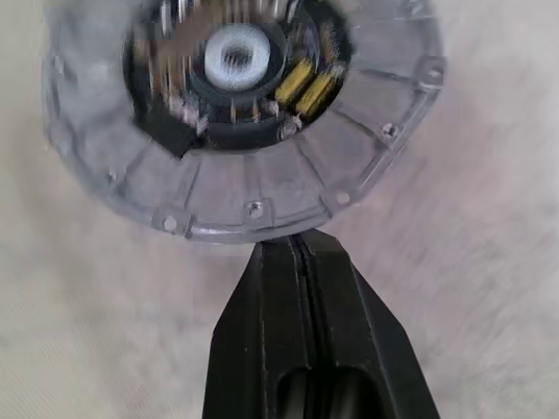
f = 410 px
Q: Which has the lower depth value, point 175,395 or point 227,74? Answer in JSON.
A: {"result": "point 227,74"}
Q: What's the camera's distance to point 534,306? I need it in inches. Answer in JSON.
A: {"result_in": 5.0}
Q: Guess how far point 395,152 is from the lens. I need it in inches. Answer in JSON.
A: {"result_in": 3.6}
Q: Depth of point 235,304 from the viewer? I need it in inches. Answer in JSON.
A: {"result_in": 2.8}
Q: Let me know the depth of point 368,32. I need it in inches. Answer in JSON.
A: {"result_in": 3.8}
